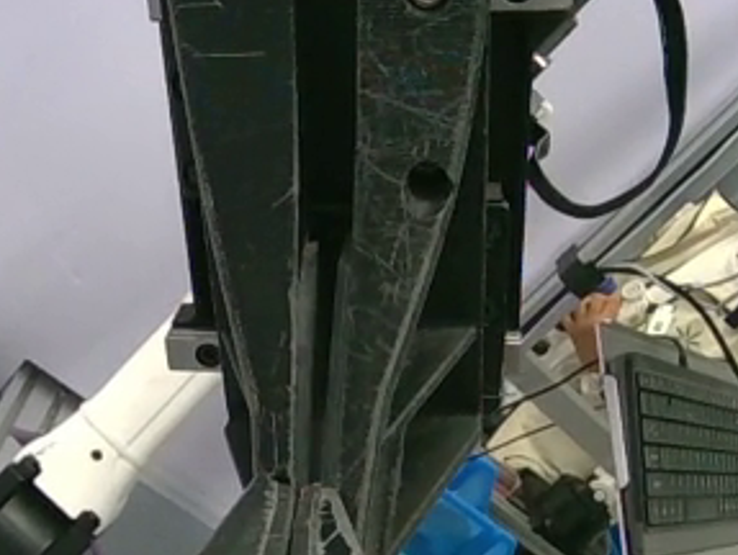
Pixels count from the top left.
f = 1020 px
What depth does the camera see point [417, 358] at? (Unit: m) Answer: 0.196
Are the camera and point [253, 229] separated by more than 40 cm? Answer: nope
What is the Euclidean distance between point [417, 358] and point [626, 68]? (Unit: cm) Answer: 64.3
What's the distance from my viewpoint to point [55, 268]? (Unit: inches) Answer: 33.8
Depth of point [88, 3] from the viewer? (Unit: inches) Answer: 30.5
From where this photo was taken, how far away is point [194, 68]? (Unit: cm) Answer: 17.9
